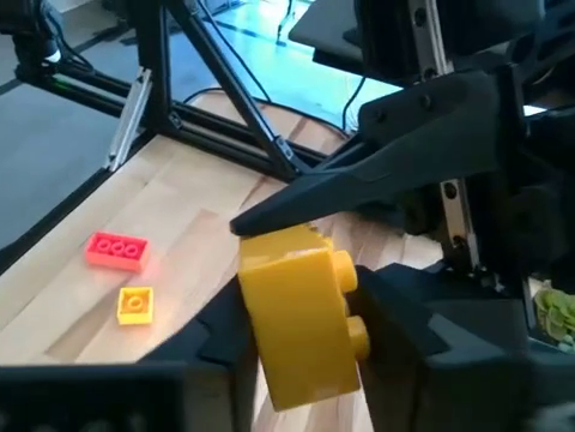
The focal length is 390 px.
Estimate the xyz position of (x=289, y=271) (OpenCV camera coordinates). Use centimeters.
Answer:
(0.0, 1.2, 8.3)

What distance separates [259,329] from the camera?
83 mm

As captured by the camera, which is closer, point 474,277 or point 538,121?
point 538,121

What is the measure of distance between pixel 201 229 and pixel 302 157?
20.1cm

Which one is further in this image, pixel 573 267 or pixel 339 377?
pixel 573 267

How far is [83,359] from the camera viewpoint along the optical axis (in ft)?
1.194

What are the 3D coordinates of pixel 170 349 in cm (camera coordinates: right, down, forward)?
(-1.9, 2.2, 6.2)

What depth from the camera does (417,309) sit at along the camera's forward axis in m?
0.080

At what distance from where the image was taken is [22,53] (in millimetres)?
620

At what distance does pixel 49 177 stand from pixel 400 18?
5.796 feet

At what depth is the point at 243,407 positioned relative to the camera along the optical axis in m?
0.072

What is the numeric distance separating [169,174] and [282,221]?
46.4cm

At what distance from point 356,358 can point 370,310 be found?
0.011m

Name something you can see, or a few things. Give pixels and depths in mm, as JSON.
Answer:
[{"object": "yellow block", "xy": [298, 315], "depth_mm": 83}]

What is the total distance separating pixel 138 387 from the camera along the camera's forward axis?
3.5 cm

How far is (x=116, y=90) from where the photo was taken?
64.6 cm

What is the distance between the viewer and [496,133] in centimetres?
13.3

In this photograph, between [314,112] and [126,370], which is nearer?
[126,370]
